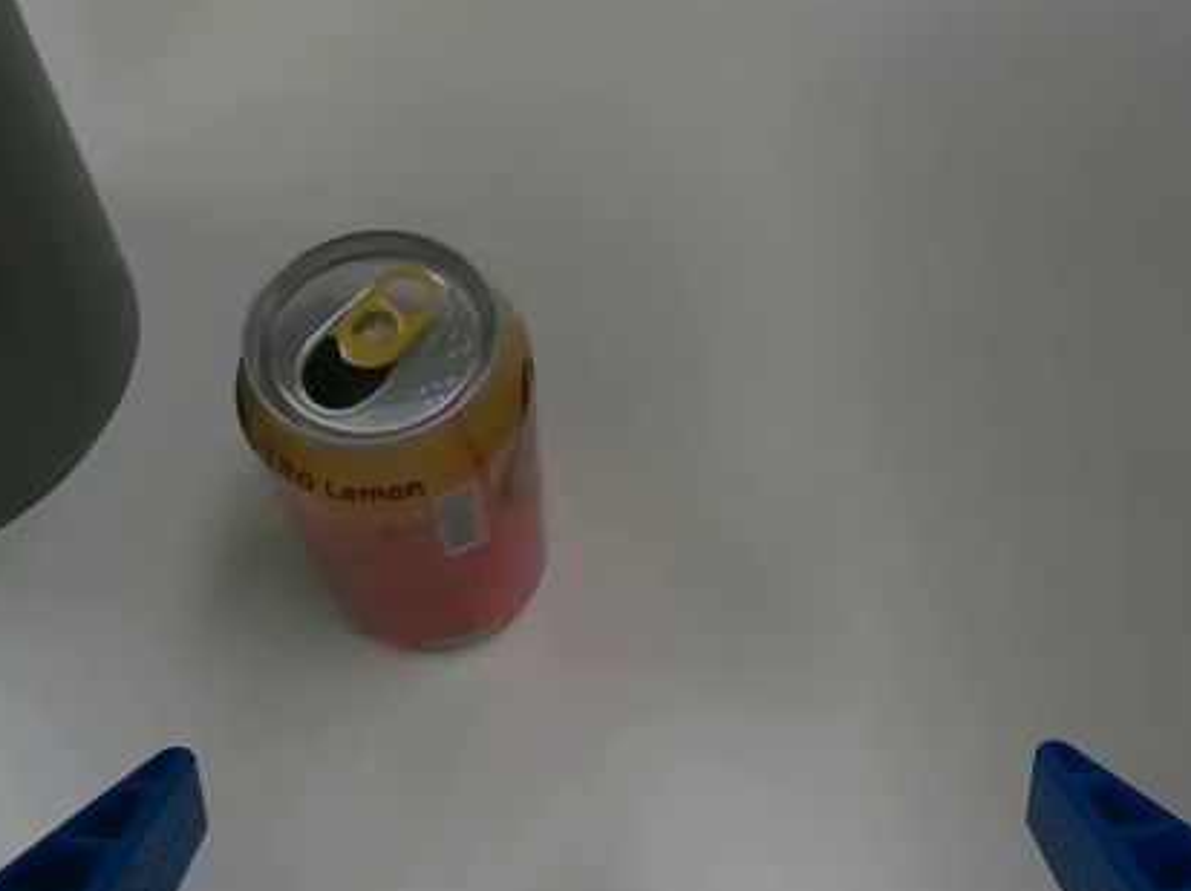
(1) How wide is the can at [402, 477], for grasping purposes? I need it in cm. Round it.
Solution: Around 6 centimetres, I'd say.
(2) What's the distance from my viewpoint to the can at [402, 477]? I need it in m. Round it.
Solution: Roughly 0.24 metres from the viewpoint.
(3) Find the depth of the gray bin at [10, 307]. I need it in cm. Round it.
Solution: Looks like 30 centimetres.
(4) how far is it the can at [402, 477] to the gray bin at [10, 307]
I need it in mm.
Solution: About 144 millimetres apart.
